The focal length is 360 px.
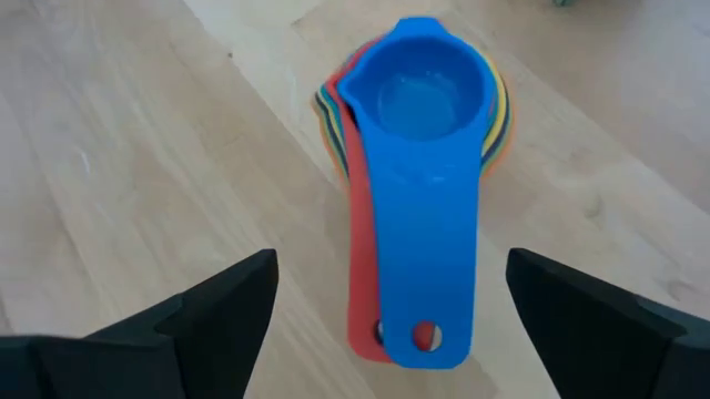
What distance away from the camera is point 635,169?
0.611 ft

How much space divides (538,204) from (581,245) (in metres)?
0.03

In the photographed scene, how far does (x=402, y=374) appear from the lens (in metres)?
0.17

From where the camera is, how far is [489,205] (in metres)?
0.19

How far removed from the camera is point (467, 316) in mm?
117

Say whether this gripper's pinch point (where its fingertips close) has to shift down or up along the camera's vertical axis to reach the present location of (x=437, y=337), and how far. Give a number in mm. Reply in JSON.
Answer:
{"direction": "down", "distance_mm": 26}

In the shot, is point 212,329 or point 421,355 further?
point 421,355

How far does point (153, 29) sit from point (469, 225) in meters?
0.26

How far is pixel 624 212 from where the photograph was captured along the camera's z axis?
0.18 metres

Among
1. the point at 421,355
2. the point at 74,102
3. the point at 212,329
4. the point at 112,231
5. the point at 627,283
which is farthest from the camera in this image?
the point at 74,102

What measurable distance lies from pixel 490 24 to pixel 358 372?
0.718ft

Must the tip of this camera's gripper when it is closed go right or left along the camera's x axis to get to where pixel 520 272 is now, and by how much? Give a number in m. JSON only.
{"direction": "right", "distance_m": 0.035}

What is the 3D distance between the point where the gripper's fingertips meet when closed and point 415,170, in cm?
3.4

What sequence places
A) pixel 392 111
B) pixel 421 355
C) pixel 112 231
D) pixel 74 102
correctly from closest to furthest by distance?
pixel 421 355
pixel 392 111
pixel 112 231
pixel 74 102

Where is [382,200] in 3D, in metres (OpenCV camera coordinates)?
(0.009, 0.000, 0.122)

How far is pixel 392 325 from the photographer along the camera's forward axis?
0.12 meters

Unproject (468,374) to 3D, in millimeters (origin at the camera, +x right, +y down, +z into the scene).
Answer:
(51, 79, 163)

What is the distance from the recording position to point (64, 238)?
8.05 inches

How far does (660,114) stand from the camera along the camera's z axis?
7.66 inches

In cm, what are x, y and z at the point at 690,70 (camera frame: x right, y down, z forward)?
(19.0, -7.5, 20.2)

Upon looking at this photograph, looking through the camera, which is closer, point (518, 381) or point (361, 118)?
point (361, 118)

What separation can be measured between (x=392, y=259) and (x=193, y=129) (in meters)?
0.17

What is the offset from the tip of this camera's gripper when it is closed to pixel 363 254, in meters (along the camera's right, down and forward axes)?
(-0.008, 0.000, 0.013)

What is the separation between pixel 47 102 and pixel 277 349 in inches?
9.05

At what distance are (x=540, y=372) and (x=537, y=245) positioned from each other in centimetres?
5.9

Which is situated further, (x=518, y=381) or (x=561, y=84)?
(x=561, y=84)

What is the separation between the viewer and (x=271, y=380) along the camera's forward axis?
0.556ft
